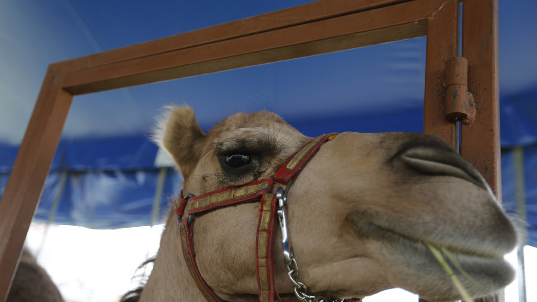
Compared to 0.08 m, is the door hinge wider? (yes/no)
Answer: No.
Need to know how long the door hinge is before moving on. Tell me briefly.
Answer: The overall length of the door hinge works out to 0.093 m.
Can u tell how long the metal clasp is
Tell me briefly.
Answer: At full length, the metal clasp measures close to 0.113 m.
